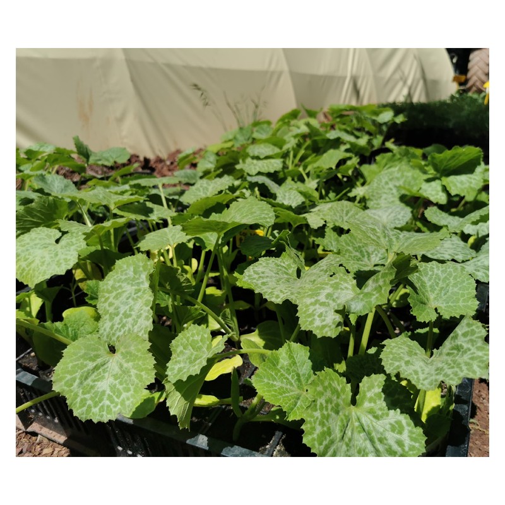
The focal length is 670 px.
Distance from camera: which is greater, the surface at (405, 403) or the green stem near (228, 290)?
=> the green stem near (228, 290)
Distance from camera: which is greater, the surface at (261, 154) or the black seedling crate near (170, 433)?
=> the surface at (261, 154)
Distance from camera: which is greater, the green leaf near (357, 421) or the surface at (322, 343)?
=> the surface at (322, 343)
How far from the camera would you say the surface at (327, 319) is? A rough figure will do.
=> about 59 centimetres
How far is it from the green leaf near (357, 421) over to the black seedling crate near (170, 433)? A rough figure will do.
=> about 19 centimetres
